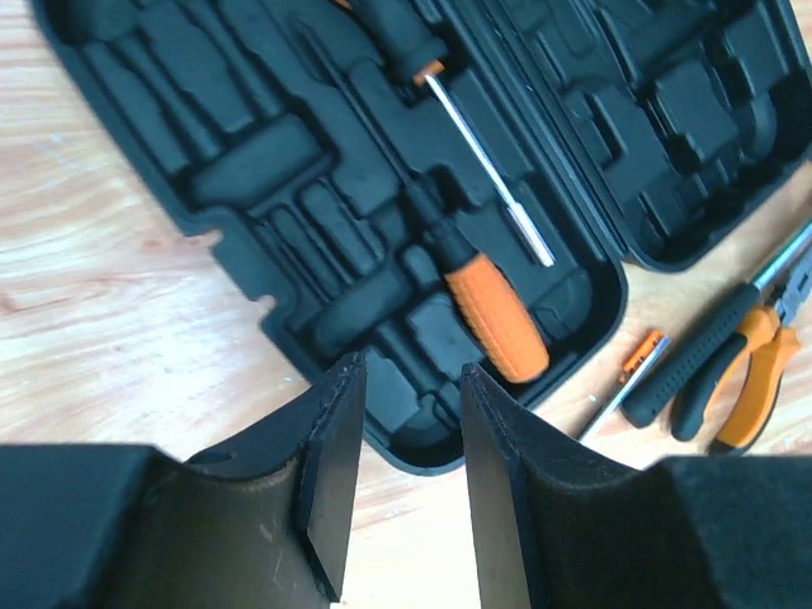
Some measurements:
If you crop this photo a little at a time from the top edge, which of the big screwdriver at [415, 53] or the pliers at [765, 339] gets cut off first?

the big screwdriver

Suppose a calibration error shifted a marker from the orange-handled screwdriver at [491, 307] to the pliers at [765, 339]. In which direction is the shift, right or left?

right

If a box is put right beside the pliers at [765, 339] on its right-hand side in the picture, is it horizontally closer to the big screwdriver at [415, 53] than the pliers at [765, 339] is?

no

In a coordinate system for this image where y increases upward, would the big screwdriver at [415, 53] get a lower y value than the pliers at [765, 339]?

no

